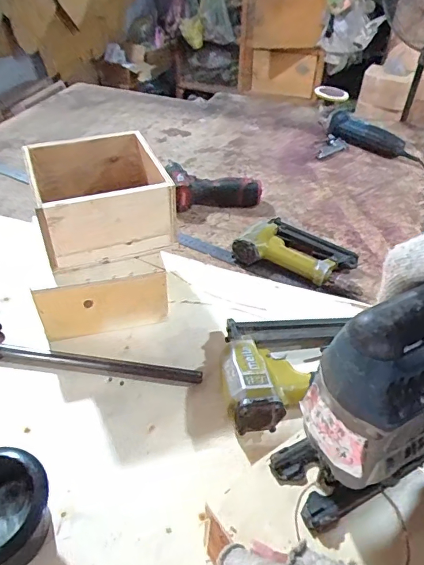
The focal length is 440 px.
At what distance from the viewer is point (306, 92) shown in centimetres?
255.0

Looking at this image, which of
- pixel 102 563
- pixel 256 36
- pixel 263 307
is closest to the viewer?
pixel 102 563

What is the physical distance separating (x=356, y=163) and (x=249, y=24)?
170.3 centimetres

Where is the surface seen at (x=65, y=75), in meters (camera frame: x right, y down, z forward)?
(-0.768, -1.088, 2.294)

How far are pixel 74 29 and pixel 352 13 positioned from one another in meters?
1.43

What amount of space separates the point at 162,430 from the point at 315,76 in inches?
97.16

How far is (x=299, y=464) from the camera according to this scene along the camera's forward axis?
369 mm

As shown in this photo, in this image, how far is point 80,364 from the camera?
552 mm

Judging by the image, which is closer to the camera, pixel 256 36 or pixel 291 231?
pixel 291 231

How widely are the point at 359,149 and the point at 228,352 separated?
78.1cm

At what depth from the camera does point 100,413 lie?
504mm

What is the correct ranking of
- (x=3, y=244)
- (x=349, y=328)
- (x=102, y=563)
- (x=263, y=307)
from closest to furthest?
1. (x=349, y=328)
2. (x=102, y=563)
3. (x=263, y=307)
4. (x=3, y=244)

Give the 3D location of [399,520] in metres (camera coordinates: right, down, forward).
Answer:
(0.146, 0.186, 0.342)

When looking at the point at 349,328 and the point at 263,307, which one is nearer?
the point at 349,328

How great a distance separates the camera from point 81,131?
1.17m

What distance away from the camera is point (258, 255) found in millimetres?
748

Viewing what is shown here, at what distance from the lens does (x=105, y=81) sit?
2.57m

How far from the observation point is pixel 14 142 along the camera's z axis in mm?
1092

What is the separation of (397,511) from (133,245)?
39.9cm

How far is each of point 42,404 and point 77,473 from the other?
10.1 cm

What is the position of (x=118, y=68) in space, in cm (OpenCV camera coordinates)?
(-54.4, -124.6, 254.1)

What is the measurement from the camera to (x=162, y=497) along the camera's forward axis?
440 mm
